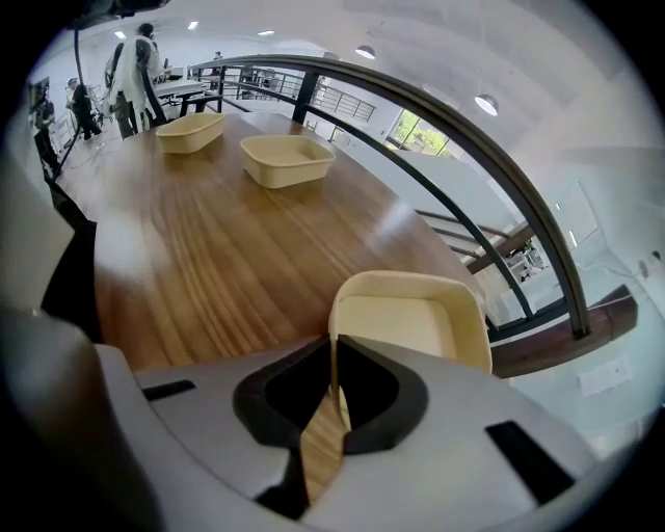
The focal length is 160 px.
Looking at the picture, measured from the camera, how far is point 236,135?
0.988 ft

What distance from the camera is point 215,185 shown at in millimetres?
197

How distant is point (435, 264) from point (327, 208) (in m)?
0.251

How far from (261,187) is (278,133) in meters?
0.302

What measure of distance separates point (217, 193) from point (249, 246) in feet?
0.372

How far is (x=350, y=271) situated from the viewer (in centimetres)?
20.8

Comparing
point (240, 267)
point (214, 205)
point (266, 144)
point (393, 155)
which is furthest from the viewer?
point (393, 155)

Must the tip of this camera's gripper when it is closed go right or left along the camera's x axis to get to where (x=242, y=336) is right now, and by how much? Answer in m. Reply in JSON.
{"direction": "left", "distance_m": 0.077}

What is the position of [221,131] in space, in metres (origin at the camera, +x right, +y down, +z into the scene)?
(-0.289, -0.331, 0.279)

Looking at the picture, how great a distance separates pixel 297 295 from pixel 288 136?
1.069ft

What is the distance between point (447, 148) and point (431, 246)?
6.559 metres

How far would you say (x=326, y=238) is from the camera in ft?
0.734

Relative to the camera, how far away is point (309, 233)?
0.216 metres

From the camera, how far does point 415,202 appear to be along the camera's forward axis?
1873mm

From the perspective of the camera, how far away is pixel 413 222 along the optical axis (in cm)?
35.9

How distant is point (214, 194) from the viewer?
18.8cm

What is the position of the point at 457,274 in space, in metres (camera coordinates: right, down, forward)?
(0.295, 0.033, 0.323)

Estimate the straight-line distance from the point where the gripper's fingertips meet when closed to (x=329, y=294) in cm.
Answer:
7.4

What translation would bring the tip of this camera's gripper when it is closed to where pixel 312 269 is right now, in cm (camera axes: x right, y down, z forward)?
(-2.1, -4.3, 8.2)

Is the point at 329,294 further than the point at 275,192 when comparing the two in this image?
No

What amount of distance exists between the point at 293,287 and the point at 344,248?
9.5 centimetres

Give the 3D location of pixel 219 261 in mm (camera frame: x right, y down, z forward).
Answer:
(-125, 0, 148)

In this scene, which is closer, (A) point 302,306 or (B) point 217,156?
(A) point 302,306

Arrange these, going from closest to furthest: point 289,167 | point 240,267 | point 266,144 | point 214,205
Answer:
point 240,267 < point 214,205 < point 289,167 < point 266,144

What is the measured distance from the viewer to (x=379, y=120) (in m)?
5.859

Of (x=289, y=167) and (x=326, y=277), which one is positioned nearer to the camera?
(x=326, y=277)
